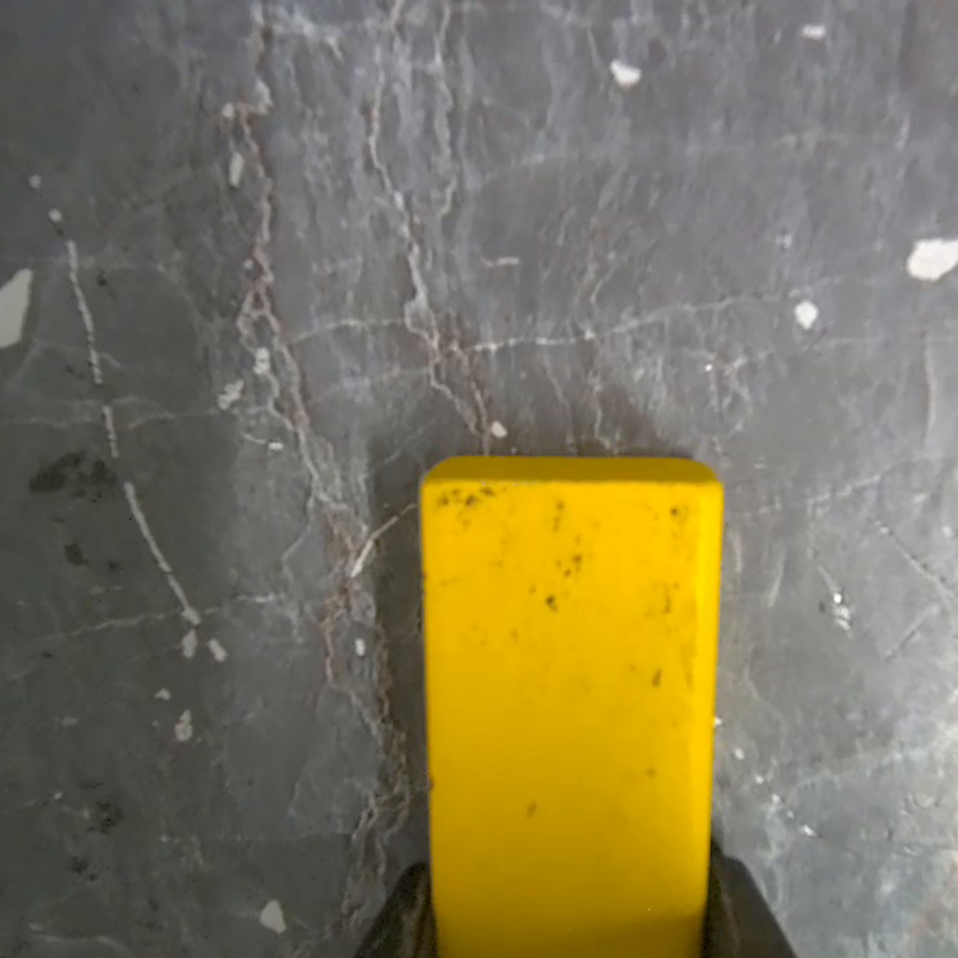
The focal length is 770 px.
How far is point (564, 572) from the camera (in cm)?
7.3
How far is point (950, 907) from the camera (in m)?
0.095
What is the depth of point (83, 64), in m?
0.083
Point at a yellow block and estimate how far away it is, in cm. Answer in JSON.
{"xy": [573, 554], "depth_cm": 7.3}
